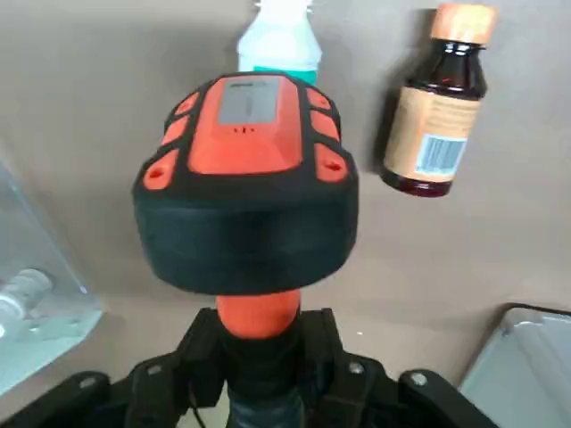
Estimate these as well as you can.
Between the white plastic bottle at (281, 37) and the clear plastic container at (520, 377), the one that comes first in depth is the white plastic bottle.
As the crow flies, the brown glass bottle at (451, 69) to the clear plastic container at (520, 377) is 0.232 metres.
